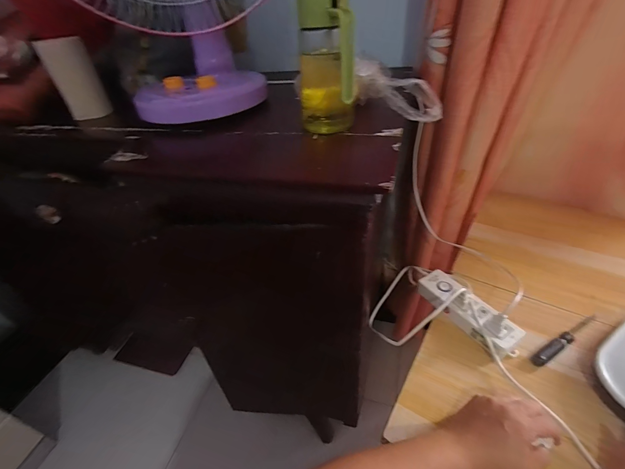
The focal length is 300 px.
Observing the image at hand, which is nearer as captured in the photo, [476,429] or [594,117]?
[476,429]

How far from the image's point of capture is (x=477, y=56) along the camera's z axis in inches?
20.69

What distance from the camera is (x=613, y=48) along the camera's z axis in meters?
0.620

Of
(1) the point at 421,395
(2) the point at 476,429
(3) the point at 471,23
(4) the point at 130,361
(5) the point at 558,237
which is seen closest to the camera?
(2) the point at 476,429

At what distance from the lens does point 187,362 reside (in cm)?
107.0

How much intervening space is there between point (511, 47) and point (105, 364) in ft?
4.557

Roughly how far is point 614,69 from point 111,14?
95.3cm

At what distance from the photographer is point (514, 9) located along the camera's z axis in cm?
48.1

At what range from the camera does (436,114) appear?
467 mm

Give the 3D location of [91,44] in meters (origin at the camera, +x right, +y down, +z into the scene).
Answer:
(-0.407, -0.348, 0.553)

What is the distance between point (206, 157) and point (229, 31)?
282mm

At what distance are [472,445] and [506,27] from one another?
0.617m

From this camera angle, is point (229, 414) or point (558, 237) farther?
point (229, 414)

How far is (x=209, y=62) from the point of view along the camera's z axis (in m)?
0.557

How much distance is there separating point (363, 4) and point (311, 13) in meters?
0.477

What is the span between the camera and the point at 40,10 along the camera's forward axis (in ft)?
1.591

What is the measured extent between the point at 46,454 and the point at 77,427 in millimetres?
85

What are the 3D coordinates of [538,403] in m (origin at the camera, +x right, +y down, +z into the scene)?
(0.289, 0.216, 0.384)

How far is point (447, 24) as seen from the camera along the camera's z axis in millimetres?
542

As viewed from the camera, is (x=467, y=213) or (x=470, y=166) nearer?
(x=470, y=166)

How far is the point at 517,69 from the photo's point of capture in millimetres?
540

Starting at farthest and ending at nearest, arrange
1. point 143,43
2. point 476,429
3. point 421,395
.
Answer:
point 143,43 > point 421,395 > point 476,429

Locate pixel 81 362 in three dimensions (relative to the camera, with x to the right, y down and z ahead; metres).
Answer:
(-0.759, 0.419, 0.986)
